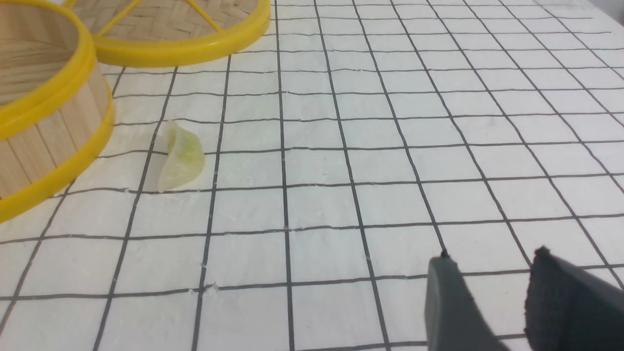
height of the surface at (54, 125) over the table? 41 mm
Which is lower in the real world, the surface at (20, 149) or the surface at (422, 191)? the surface at (422, 191)
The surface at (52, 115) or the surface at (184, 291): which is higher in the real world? the surface at (52, 115)
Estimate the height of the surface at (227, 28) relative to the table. 20 mm
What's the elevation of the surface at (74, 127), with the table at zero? 30 mm
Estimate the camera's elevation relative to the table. 211 mm
